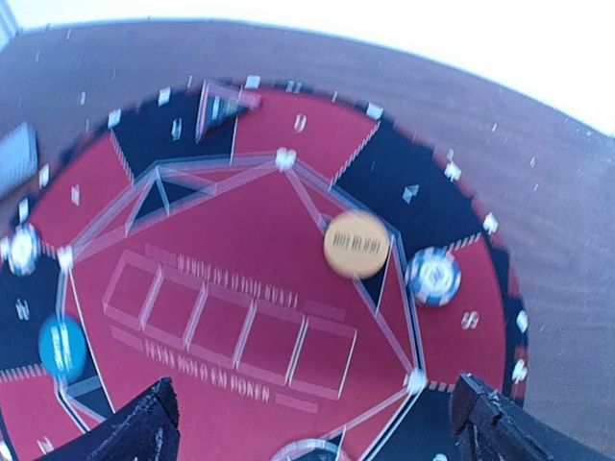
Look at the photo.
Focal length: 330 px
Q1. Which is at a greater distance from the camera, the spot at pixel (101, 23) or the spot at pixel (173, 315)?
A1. spot at pixel (101, 23)

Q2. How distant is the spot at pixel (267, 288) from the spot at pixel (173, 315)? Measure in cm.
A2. 7.1

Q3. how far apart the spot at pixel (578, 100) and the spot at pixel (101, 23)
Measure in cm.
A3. 75.3

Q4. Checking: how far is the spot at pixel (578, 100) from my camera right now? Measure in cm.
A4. 35.3

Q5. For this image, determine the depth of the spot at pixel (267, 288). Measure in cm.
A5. 22.6

